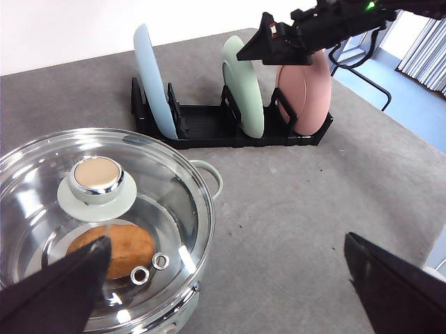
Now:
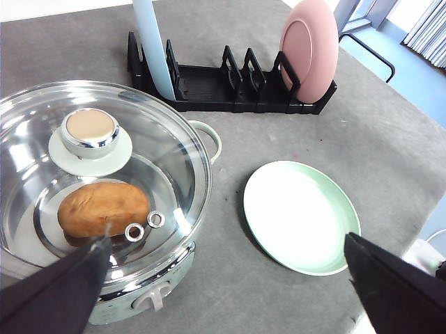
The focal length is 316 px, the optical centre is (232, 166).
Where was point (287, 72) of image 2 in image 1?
[284, 107]
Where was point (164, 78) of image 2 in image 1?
[167, 119]
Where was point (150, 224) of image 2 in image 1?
[155, 266]
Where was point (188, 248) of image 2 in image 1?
[193, 288]
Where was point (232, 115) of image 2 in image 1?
[233, 150]
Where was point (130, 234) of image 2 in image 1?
[136, 278]
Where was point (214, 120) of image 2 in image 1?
[215, 155]
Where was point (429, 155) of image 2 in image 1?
[430, 180]
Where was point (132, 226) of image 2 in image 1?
[137, 269]
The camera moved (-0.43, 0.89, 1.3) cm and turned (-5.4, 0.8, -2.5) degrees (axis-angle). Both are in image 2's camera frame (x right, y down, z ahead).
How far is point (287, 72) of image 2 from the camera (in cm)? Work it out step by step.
In image 1: (284, 107)
Lens distortion: small
Corrected for the turn = (284, 107) rotated by (5.4, -0.8, 2.5) degrees = (284, 78)
Parallax in y = 78 - 72 = 6 px, too small to triangulate
Estimated depth: about 66.3 cm
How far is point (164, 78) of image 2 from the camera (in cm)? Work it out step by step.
In image 1: (167, 119)
Lens distortion: small
Corrected for the turn = (167, 119) rotated by (5.4, -0.8, 2.5) degrees = (164, 85)
Parallax in y = 85 - 78 = 7 px, too small to triangulate
Estimated depth: about 49.5 cm
